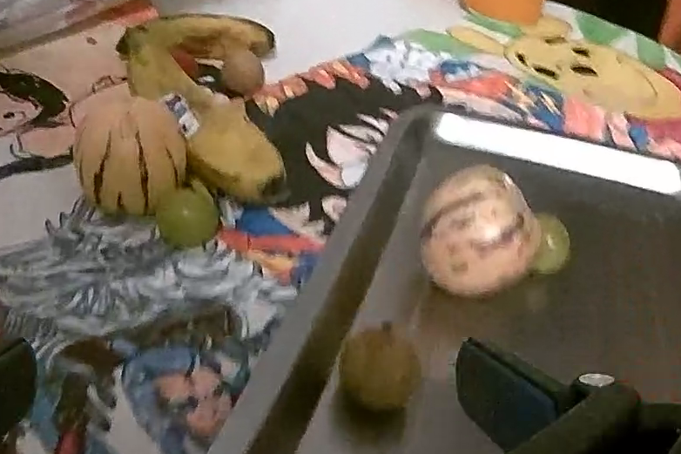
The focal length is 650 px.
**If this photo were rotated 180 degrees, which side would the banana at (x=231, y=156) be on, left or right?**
right

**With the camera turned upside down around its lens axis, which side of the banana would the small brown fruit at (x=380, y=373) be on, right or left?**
left

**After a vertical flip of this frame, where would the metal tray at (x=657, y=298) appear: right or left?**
right

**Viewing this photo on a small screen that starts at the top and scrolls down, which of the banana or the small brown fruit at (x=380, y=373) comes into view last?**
the small brown fruit

